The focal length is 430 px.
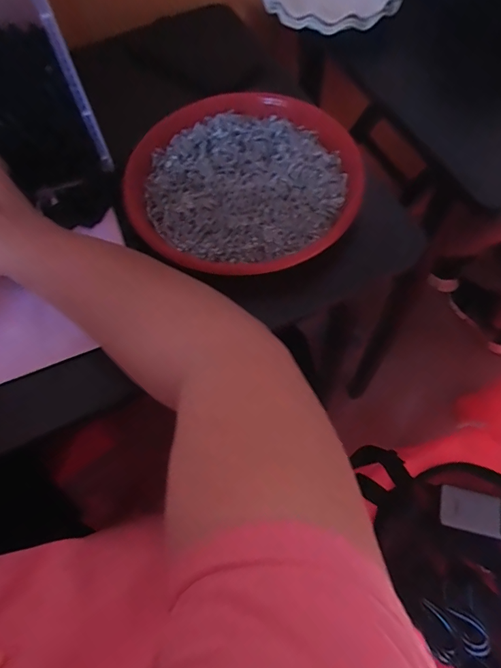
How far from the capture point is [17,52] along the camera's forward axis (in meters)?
0.477

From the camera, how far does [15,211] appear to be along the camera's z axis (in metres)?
0.366

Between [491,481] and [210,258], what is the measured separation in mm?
486

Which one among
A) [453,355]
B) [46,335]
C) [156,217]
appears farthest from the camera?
[453,355]

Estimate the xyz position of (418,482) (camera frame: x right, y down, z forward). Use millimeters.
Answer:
(228, 203, 563)

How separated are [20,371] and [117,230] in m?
0.175

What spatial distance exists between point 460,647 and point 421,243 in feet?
1.810

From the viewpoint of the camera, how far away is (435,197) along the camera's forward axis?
0.631 m

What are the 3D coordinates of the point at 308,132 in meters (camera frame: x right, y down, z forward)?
(0.065, -0.223, 0.487)

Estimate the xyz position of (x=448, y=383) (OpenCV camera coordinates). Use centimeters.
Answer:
(55.9, 14.4, 118.4)

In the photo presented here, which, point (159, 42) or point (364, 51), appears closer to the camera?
point (364, 51)

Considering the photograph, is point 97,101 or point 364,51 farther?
point 97,101

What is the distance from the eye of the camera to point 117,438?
0.407 m

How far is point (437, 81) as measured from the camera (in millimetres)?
604

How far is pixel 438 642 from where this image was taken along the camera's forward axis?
476 millimetres

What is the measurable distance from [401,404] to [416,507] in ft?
2.377

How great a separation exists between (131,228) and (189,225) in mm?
57

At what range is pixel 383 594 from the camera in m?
0.140

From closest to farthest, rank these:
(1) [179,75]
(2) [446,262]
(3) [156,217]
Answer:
(3) [156,217] → (1) [179,75] → (2) [446,262]

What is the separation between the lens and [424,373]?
47.94 inches

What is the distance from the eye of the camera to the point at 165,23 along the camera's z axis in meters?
0.621

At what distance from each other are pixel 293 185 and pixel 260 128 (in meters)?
0.102

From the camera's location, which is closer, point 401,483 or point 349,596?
point 349,596
